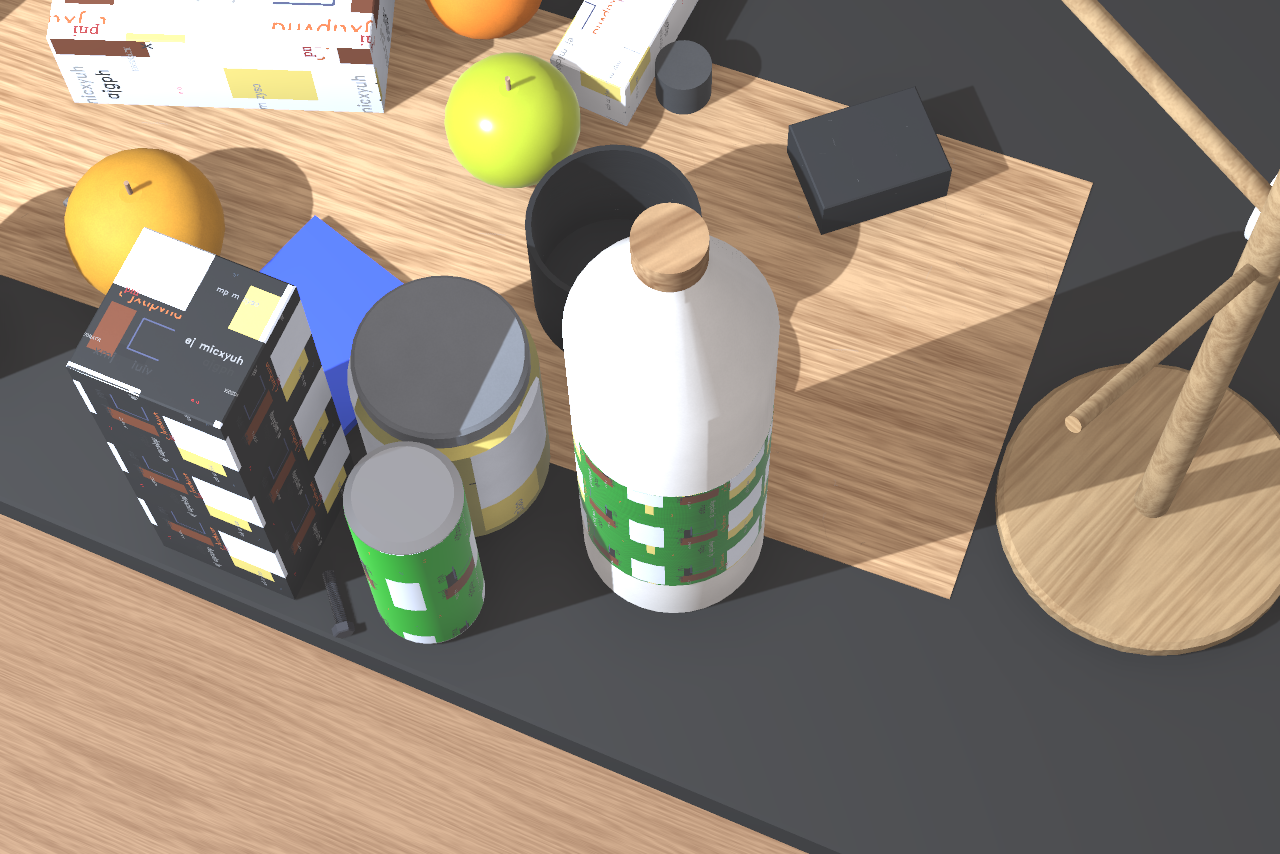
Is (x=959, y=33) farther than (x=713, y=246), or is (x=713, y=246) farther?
(x=959, y=33)

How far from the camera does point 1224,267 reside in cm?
130.2

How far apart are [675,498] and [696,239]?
0.538 feet

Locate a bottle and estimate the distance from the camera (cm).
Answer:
(672, 410), 101.6 cm

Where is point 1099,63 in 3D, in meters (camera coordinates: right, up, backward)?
(0.241, 0.191, -1.349)

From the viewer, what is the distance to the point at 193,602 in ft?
6.854

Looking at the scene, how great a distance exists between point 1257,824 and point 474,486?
15.55 inches

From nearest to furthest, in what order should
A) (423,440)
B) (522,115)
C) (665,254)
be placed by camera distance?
(665,254) < (423,440) < (522,115)

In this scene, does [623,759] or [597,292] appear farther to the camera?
[623,759]

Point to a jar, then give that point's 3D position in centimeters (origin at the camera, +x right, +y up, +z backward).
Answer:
(456,390), at (-8.2, 1.6, -114.5)

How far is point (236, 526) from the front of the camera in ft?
3.825

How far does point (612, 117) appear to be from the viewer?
1.336 m

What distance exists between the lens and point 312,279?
1299mm

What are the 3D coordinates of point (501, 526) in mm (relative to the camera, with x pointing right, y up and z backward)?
(-67, -48, -1245)

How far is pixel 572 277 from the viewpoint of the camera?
1301 mm

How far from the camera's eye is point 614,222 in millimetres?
1313

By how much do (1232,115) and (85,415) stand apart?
60.7 cm

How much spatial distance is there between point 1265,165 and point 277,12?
51.1cm

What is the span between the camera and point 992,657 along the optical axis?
122.5 cm
